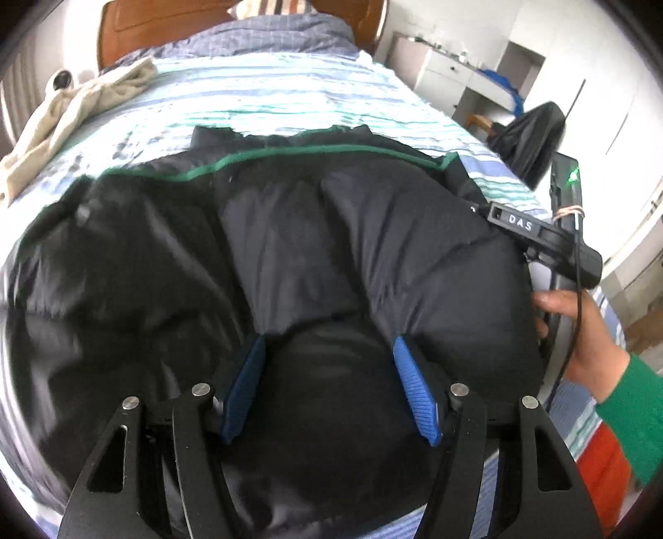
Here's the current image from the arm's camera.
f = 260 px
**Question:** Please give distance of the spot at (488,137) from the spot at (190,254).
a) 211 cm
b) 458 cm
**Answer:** a

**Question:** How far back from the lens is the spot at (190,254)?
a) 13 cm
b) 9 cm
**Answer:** a

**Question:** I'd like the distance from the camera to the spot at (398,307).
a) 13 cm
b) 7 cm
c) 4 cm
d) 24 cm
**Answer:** a

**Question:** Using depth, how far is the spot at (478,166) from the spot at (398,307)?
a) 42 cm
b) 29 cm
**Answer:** a

